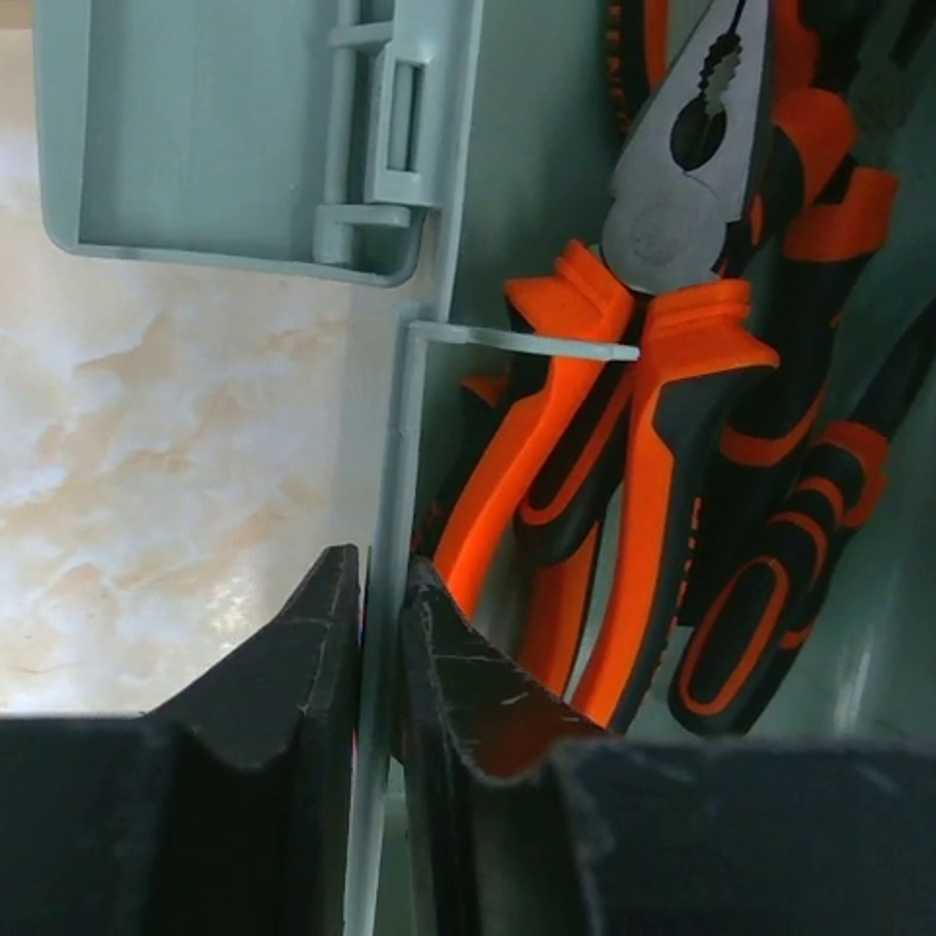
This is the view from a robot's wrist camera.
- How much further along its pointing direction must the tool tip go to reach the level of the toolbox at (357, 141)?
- 38 millimeters
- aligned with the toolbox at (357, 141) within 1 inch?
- no
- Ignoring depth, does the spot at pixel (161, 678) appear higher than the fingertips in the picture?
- no
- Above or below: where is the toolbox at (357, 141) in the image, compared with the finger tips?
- above
